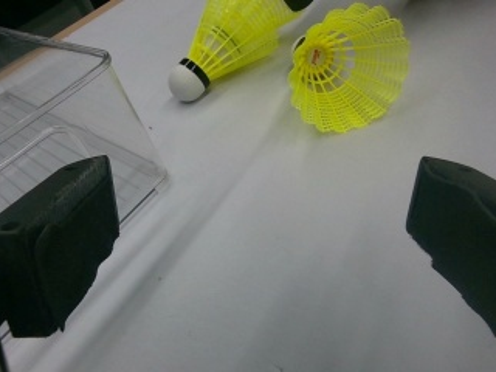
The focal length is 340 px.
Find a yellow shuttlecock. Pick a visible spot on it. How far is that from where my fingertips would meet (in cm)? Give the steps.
Where the fingertips would meet: at (255, 171), depth: about 10.8 cm
Yellow shuttlecock: at (351, 51), depth: about 20.1 cm
Forward = object depth - fingertip depth = 20.1 - 10.8 = 9.3 cm
Right of the fingertips: about 6.2 cm
Down from the fingertips: about -7.6 cm
Straight-line distance = sqrt(forward^2 + right^2 + down^2) = sqrt(9.3^2 + 6.2^2 + (-7.6)^2) = 13.5 cm
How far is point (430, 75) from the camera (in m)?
0.215
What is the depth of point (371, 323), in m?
0.126
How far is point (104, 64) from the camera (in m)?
0.139
